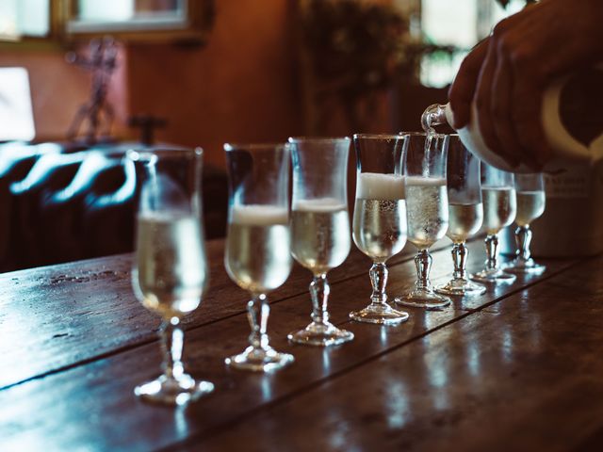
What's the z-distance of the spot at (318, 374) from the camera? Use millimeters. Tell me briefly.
The spot at (318, 374) sits 934 mm from the camera.
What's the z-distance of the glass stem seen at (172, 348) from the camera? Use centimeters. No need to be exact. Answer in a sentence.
Looking through the camera, the glass stem seen at (172, 348) is about 91 cm away.
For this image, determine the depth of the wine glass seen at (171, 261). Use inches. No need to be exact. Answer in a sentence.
The wine glass seen at (171, 261) appears at a camera distance of 35 in.
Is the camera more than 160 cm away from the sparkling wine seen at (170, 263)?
no
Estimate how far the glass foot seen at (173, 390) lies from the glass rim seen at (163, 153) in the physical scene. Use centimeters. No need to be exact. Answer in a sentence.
The direct distance between the glass rim seen at (163, 153) and the glass foot seen at (173, 390) works out to 16 cm.
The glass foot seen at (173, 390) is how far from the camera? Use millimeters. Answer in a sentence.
The range from the camera to the glass foot seen at (173, 390) is 889 mm.
